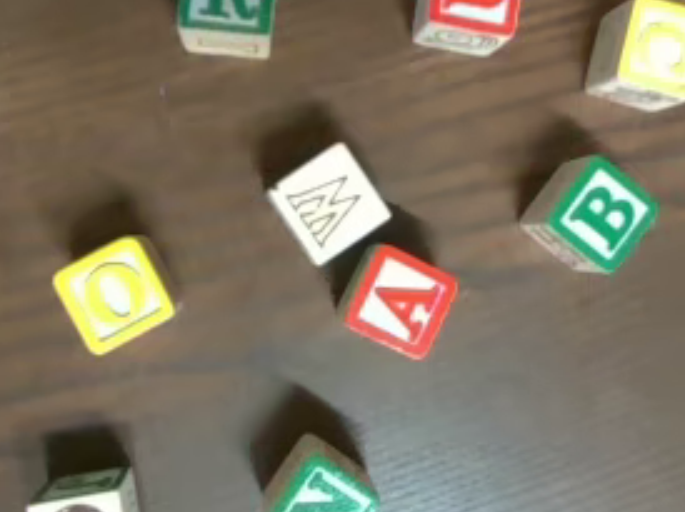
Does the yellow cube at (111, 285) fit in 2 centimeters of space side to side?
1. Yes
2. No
2.

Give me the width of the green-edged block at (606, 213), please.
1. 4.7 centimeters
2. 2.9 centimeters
2.

